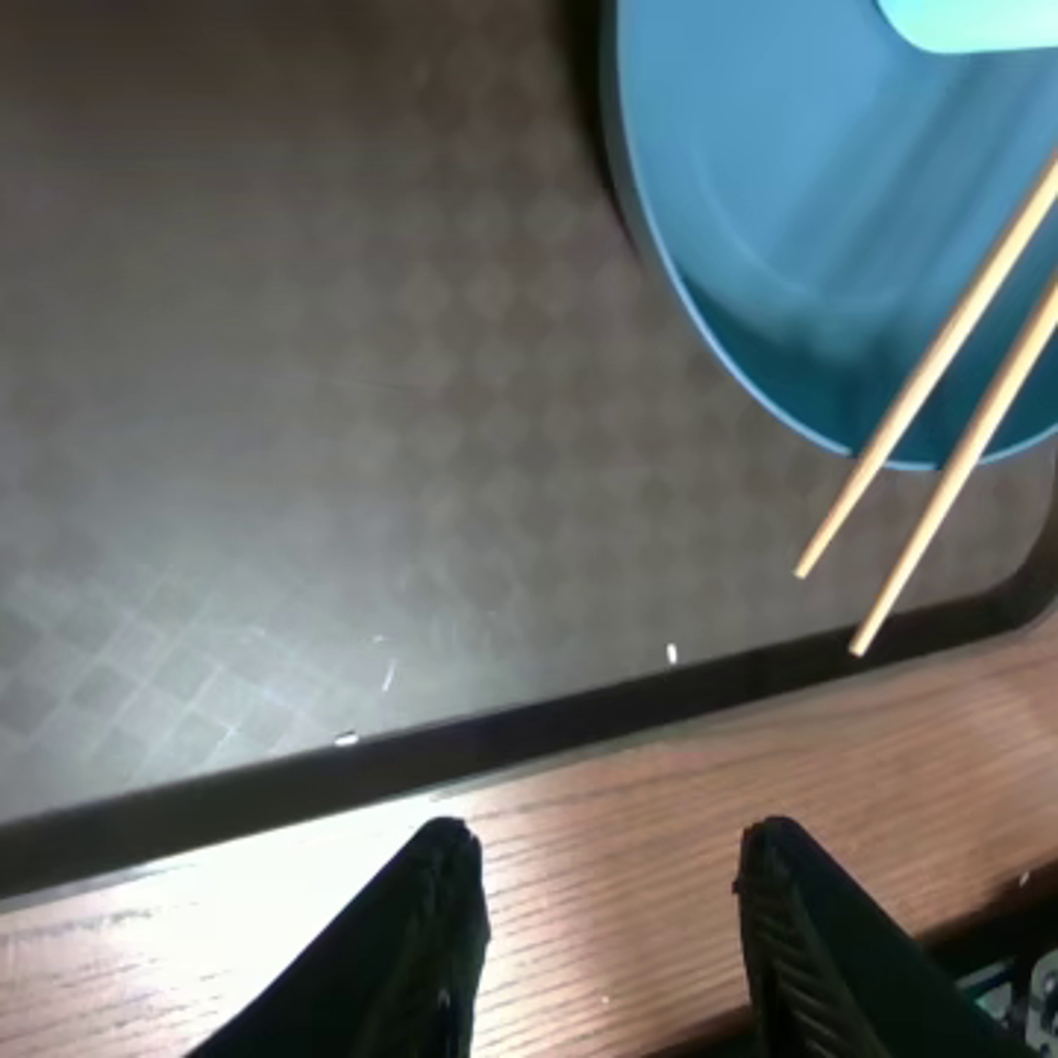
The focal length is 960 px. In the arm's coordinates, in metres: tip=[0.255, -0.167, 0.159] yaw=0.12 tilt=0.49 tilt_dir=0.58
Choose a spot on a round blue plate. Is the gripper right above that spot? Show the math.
Round blue plate: at (833, 157)
Where the gripper would land: (314, 515)
Error right in the picture ≈ 0.149 m
Error up in the picture ≈ 0.095 m
Picture right, in the arm's axes = (cos(yaw), sin(yaw)) = (cos(0.12), sin(0.12)) = (0.993, 0.120)
Picture up, in the arm's axes = (-sin(yaw), cos(yaw)) = (-0.120, 0.993)
Move = error right × picture right + error up × picture up = 0.149 × (0.993, 0.120) + 0.095 × (-0.120, 0.993) = (0.137, 0.112) m
New position = tip + move = (0.255, -0.167) + (0.137, 0.112) = (0.392, -0.055) m
Length of the move = √(0.137² + 0.112²) = 0.177 m
Lined up (within 0.02 m)? 0.177 ≥ 0.02, so no
